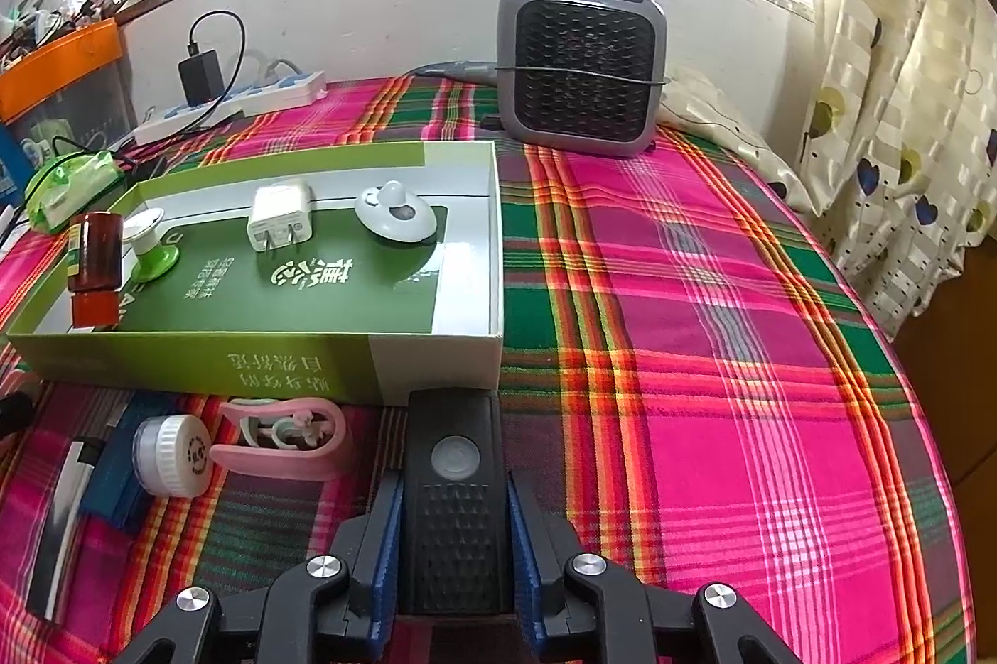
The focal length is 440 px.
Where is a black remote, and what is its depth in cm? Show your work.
Pixel: (456, 508)
Edges: (403, 502), (507, 502)
Span in pixels = 507 - 403 = 104 px
True span ≈ 2.6 cm
Depth = focal length × true span / span in pixels = 440 × 2.6 / 104 = 11.0 cm
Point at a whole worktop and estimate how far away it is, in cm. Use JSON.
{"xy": [703, 337], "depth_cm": 16.5}
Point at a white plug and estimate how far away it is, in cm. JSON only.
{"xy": [280, 216], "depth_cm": 19.5}
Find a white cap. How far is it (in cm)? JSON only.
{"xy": [172, 454], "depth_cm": 10.9}
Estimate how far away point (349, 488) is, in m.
0.130
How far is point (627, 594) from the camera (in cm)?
6.6
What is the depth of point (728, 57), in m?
0.369
